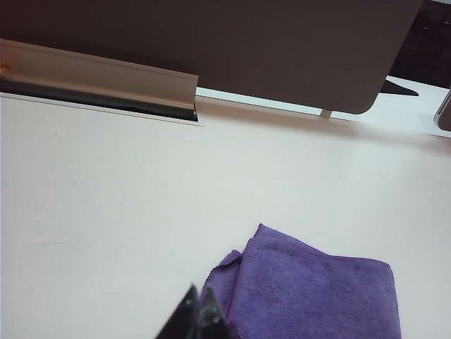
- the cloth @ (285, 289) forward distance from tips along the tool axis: 0.127 meters
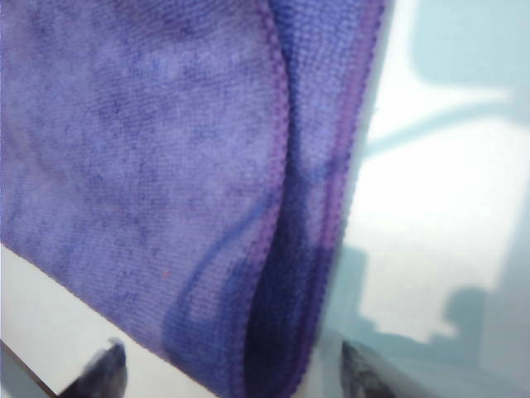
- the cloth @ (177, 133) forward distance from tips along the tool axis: 0.049 meters
